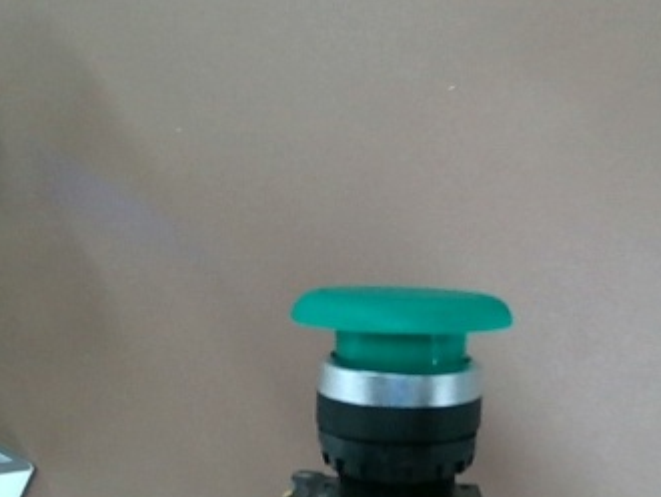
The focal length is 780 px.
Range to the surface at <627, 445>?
377 millimetres
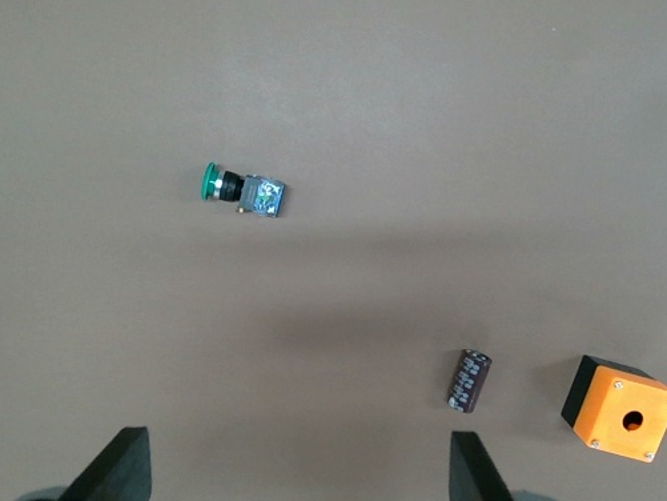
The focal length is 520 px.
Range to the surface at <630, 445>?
512 millimetres
